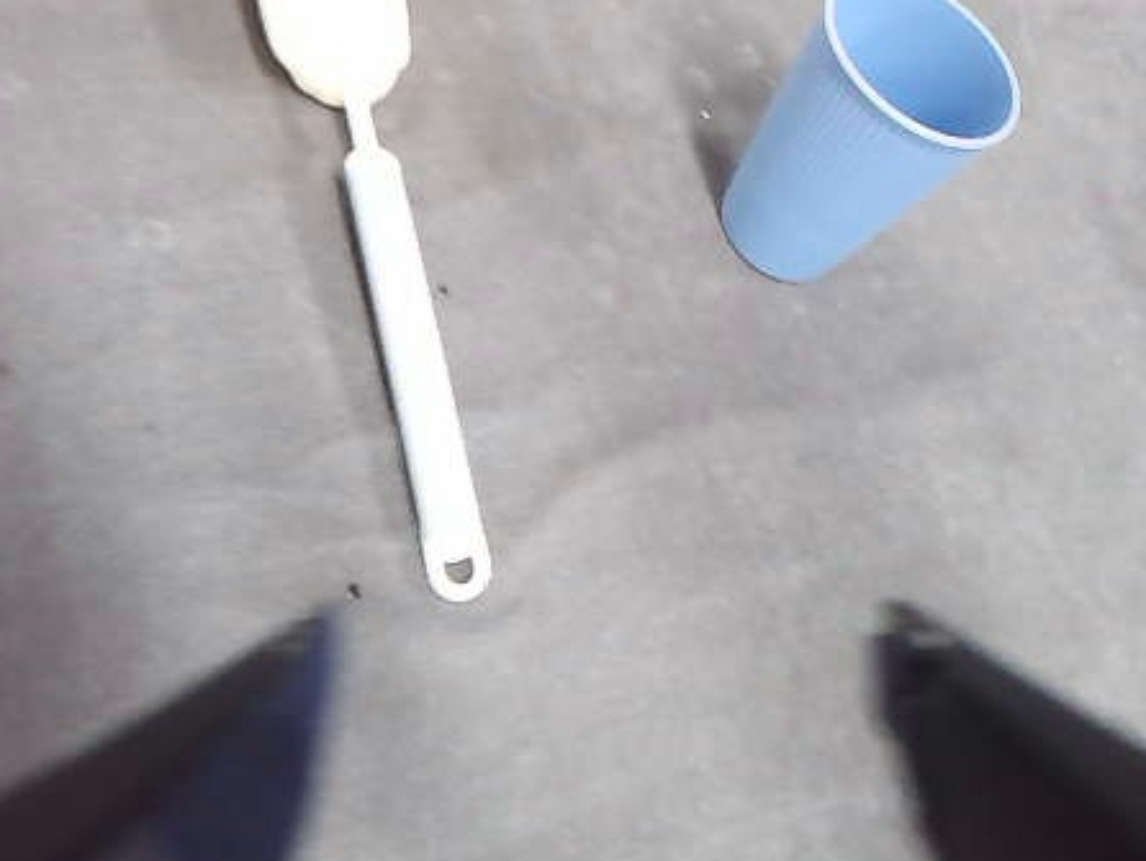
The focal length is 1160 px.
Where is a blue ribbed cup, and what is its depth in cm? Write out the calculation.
Position in the image: (856, 163)
Edge pixels: (803, 281), (952, 0)
Apparent span = √((952 - 803)² + (281 - 0)²) = 318 px
Real span ≈ 12.1 cm
Depth = focal length × real span / apparent span = 1160 × 12.1 / 318 = 44.1 cm
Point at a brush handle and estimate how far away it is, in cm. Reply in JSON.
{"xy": [404, 317], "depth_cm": 38.8}
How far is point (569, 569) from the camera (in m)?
0.387
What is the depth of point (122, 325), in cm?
36.9
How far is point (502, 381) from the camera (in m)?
0.415
